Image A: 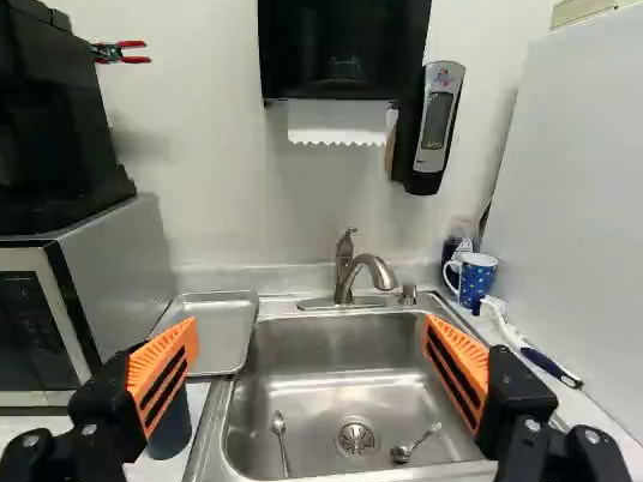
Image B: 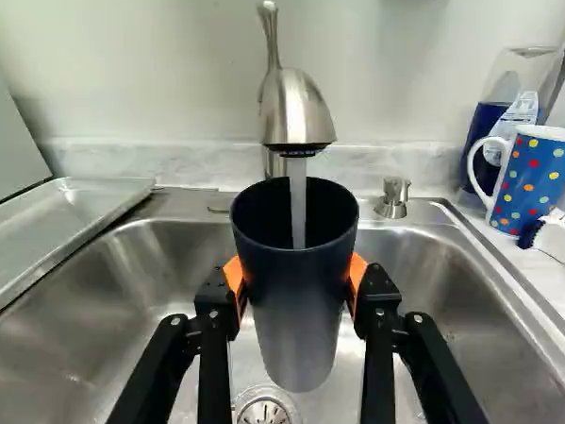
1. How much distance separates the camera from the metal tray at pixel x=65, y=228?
Roughly 0.371 metres from the viewpoint.
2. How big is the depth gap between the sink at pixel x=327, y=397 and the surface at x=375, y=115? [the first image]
Close to 0.166 metres.
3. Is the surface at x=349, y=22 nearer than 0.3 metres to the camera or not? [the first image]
no
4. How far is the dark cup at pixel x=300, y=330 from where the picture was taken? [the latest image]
Roughly 0.134 metres.
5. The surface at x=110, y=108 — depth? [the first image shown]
Approximately 0.683 metres.
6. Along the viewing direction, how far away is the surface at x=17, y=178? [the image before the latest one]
It's about 0.458 metres away.
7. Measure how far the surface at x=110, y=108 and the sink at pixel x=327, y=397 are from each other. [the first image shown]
I'd say 0.918 metres.
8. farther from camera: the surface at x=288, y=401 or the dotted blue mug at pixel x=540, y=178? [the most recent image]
The surface at x=288, y=401.
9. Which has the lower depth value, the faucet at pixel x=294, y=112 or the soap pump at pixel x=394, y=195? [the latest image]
the faucet
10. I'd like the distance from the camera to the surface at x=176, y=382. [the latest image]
The camera is 0.113 metres from the surface at x=176, y=382.
